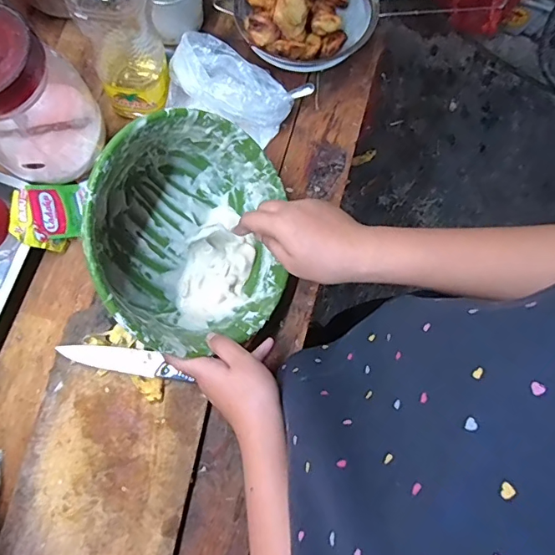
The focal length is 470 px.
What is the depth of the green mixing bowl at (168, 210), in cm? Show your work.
Endpoints: (184, 107), (184, 357)
Real size ≈ 27.2 cm
Size in the image = 357 − 107 = 250 px
Depth = focal length × real size / size in the image = 470 × 27.2 / 250 = 51.1 cm
